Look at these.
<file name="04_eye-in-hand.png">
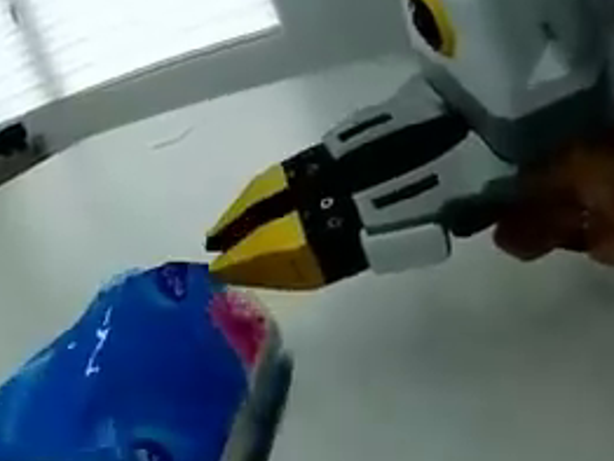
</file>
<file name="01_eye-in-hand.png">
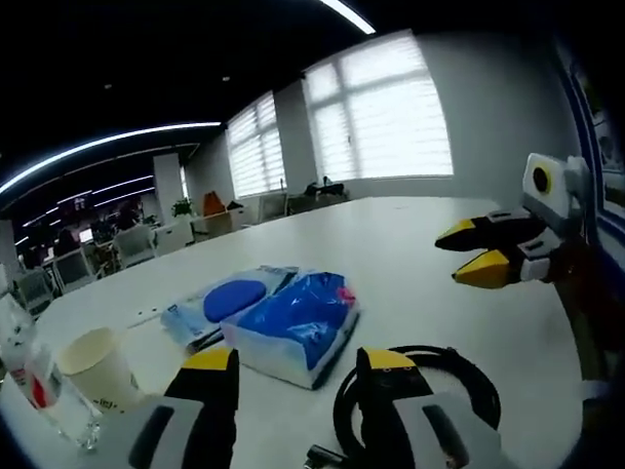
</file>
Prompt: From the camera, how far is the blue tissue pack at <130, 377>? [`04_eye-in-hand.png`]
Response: 14.5 centimeters

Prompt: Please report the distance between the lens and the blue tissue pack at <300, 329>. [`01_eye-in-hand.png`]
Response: 16.8 centimeters

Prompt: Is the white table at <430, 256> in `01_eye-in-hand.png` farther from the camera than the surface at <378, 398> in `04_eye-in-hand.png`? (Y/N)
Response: Y

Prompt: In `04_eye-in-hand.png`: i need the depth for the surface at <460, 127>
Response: 19.8 centimeters

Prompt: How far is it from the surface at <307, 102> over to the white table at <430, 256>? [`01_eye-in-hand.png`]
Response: 299.9 centimeters

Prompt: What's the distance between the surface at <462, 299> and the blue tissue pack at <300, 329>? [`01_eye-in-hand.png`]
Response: 23.4 centimeters

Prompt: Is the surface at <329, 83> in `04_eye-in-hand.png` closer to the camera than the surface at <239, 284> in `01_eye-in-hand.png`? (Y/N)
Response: N

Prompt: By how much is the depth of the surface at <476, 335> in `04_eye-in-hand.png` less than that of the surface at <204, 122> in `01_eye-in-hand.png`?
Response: 337.1 centimeters

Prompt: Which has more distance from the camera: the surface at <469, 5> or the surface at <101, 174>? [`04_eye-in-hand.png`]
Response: The surface at <101, 174>

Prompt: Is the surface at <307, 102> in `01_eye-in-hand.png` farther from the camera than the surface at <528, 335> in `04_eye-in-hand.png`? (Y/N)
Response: Y

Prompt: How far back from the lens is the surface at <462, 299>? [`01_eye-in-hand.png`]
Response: 24.1 centimeters

